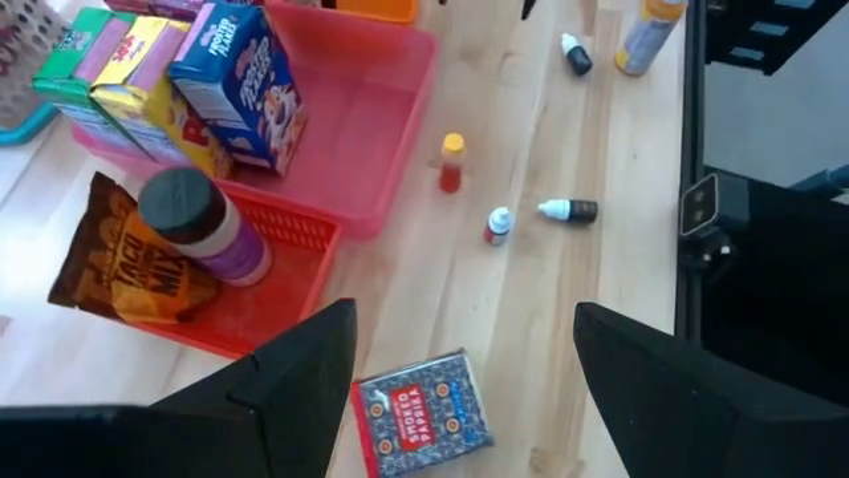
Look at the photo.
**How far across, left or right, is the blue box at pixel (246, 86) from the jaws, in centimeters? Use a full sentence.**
The arm's lateral step to align the jaws with the blue box at pixel (246, 86) is 14.1 centimeters to the left.

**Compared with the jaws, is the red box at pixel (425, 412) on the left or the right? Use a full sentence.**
In the photo, the red box at pixel (425, 412) is found to the left of the gripper.

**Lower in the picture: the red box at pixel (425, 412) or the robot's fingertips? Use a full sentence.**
The red box at pixel (425, 412) is lower in the picture.

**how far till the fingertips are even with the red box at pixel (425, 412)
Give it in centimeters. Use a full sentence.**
The red box at pixel (425, 412) lies ahead of the gripper tips, along the gripper axis, by 12.7 centimeters.

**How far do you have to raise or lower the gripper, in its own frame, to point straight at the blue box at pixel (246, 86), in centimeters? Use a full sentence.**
The TCP, moving up or down in the end effector's frame to center on the blue box at pixel (246, 86), needs to go 5.6 centimeters up.

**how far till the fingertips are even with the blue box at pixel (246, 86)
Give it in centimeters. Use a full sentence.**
Only counting the approach direction, the blue box at pixel (246, 86) is forward of the fingertip plane by 22.8 centimeters.

